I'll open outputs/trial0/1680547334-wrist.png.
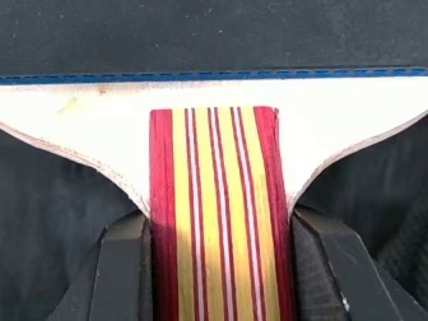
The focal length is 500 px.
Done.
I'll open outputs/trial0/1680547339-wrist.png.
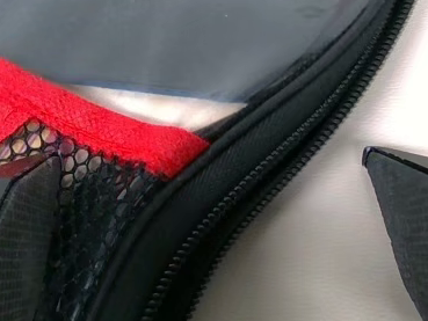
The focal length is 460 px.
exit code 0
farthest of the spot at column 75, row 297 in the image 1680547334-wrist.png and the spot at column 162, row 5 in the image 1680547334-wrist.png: The spot at column 162, row 5 in the image 1680547334-wrist.png.
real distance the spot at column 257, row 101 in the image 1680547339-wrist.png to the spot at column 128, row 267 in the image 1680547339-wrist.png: 44 mm.
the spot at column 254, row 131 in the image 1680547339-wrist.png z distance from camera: 96 mm.
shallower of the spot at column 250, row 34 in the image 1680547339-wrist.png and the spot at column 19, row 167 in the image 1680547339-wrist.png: The spot at column 19, row 167 in the image 1680547339-wrist.png.
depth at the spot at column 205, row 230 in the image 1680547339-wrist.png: 95 mm.
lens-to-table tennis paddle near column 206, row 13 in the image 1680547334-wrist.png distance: 110 mm.
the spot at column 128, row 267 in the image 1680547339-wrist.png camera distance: 88 mm.
